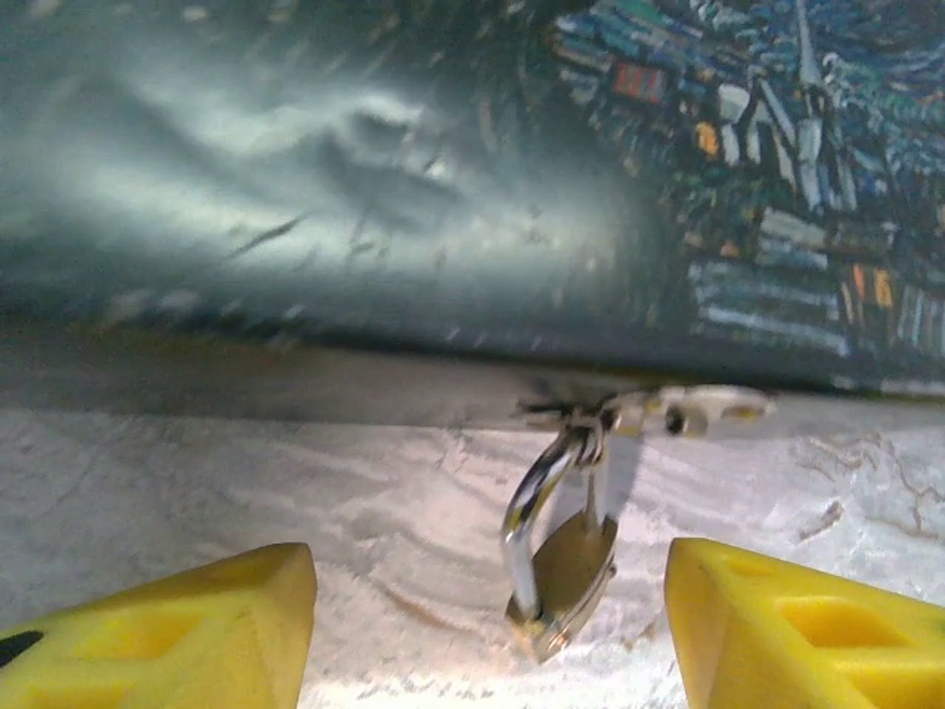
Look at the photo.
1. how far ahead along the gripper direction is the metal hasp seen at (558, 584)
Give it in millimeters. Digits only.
16
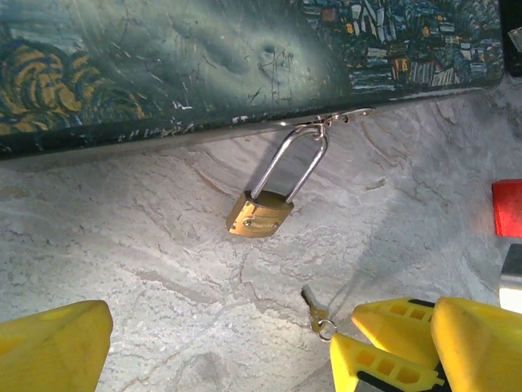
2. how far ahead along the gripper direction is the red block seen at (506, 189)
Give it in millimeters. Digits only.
248
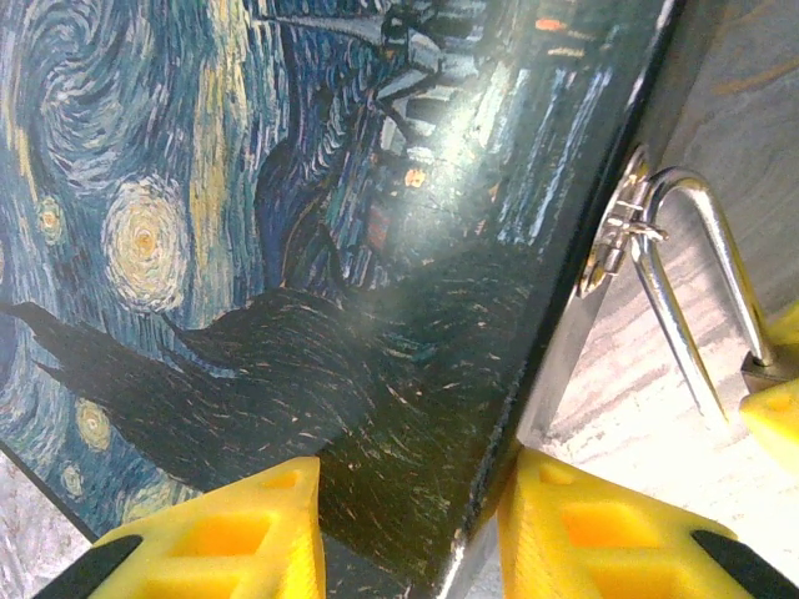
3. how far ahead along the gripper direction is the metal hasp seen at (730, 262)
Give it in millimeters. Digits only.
51
